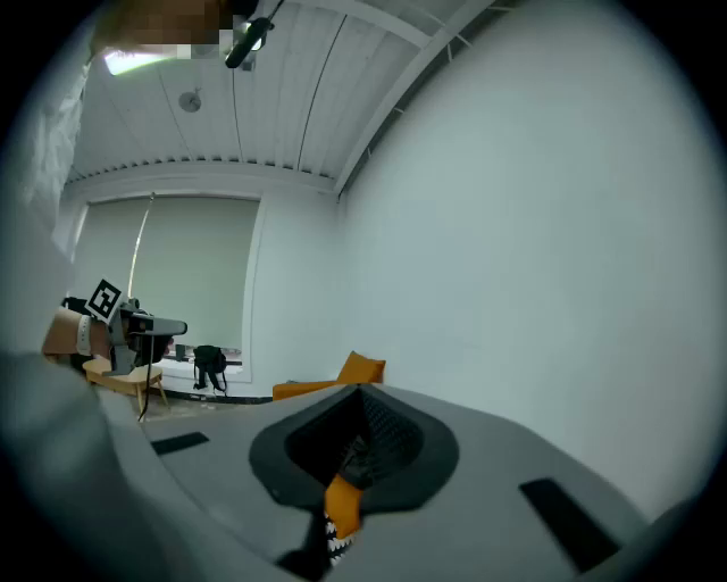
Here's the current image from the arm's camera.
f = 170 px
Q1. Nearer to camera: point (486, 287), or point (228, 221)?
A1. point (486, 287)

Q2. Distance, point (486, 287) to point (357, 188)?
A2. 1.78 meters

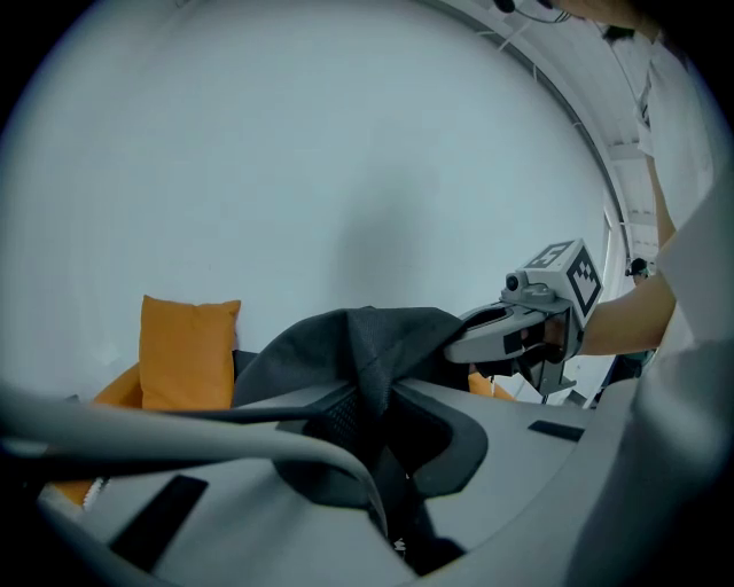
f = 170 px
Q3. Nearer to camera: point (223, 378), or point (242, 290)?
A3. point (223, 378)

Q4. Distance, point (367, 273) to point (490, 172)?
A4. 0.68 meters

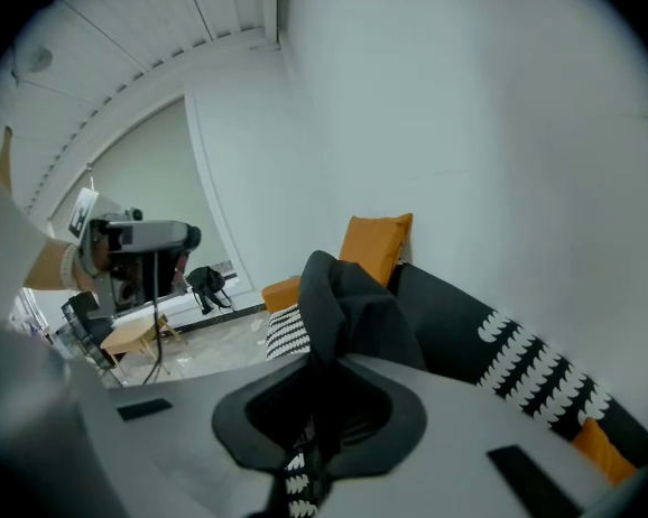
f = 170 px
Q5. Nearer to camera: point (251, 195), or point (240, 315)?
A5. point (251, 195)

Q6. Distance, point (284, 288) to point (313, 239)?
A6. 0.71 meters

